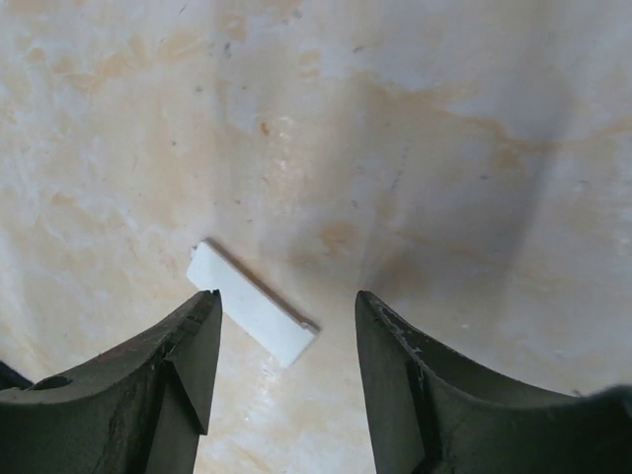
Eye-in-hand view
Q: Estimate depth: pixel (x=38, y=298).
A: 27.0 centimetres
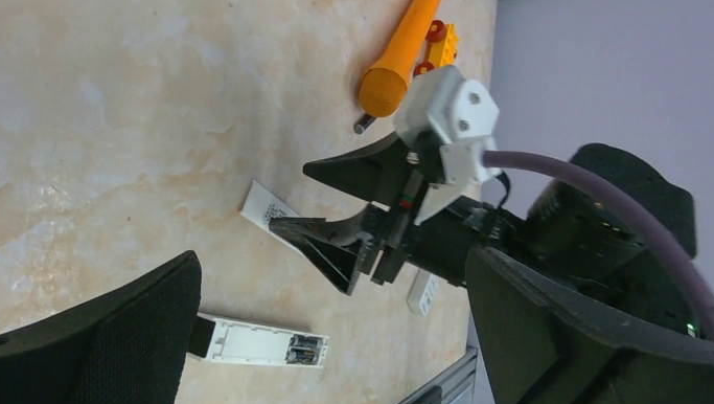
Q: Estimate depth: pixel (x=463, y=326).
A: 84.3 centimetres
